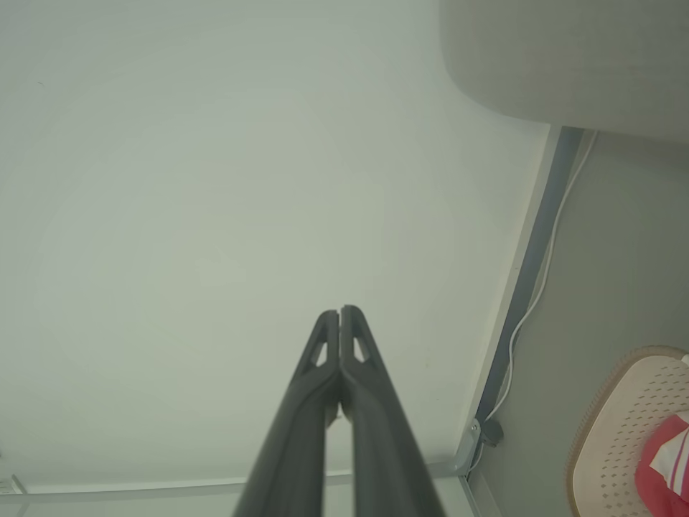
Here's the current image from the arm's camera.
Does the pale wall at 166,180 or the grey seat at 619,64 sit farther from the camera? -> The pale wall
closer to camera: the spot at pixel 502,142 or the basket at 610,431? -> The basket at 610,431
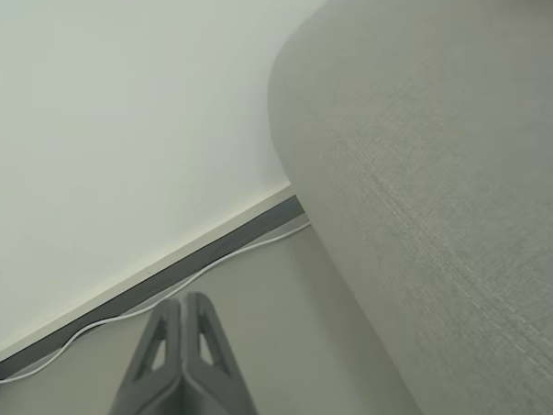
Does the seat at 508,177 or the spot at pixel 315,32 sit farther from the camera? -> The spot at pixel 315,32
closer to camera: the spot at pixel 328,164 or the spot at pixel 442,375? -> The spot at pixel 442,375
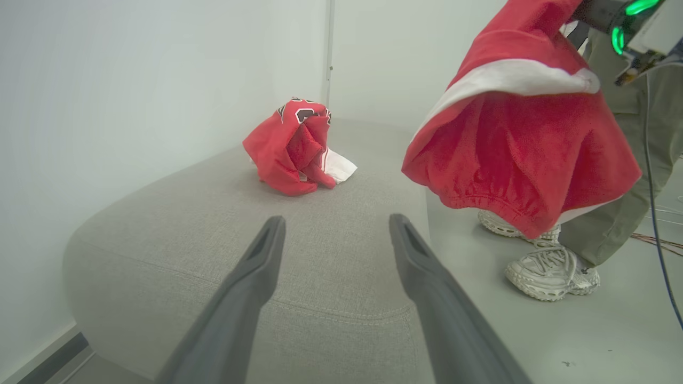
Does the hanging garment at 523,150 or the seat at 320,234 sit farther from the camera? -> The seat
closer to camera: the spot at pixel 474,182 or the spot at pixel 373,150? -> The spot at pixel 474,182
